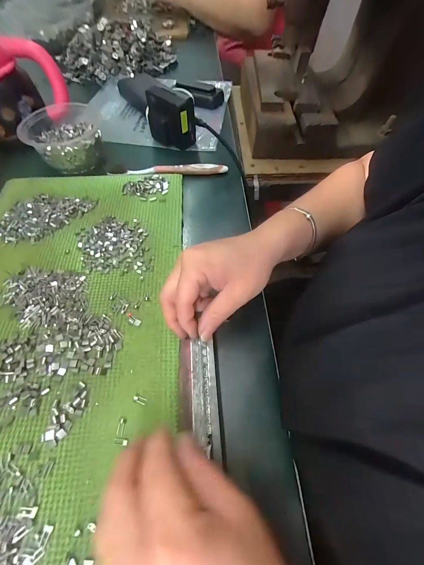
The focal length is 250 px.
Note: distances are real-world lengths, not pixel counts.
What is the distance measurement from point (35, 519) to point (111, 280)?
205 millimetres

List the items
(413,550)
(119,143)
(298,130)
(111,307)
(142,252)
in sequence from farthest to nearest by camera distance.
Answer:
(119,143), (298,130), (142,252), (111,307), (413,550)

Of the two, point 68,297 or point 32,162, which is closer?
point 68,297

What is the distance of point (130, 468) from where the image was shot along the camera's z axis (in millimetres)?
150

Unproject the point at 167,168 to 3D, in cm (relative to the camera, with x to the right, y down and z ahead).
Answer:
(-6.9, -17.7, 39.3)

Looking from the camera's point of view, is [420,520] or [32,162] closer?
[420,520]

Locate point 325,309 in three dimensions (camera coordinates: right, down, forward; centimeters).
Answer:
(8.8, 2.1, 19.5)

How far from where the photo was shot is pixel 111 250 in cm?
31.0

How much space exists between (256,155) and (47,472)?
1.564 ft

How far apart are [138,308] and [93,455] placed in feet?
0.430

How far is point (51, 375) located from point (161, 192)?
26.3cm

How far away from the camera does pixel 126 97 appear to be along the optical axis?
523 mm

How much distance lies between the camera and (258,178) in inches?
16.68

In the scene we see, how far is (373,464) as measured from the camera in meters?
0.130

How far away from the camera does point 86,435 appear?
21.1 cm

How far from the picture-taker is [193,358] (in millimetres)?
223

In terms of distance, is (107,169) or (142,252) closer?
(142,252)

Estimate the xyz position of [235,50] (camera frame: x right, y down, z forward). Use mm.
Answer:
(81, -798, 871)

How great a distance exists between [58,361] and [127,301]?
0.274ft

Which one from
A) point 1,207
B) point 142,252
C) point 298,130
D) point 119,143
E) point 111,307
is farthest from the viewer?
point 119,143

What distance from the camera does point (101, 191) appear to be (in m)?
0.364

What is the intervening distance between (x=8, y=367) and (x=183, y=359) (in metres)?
0.164

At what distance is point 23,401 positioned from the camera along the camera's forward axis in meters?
0.223
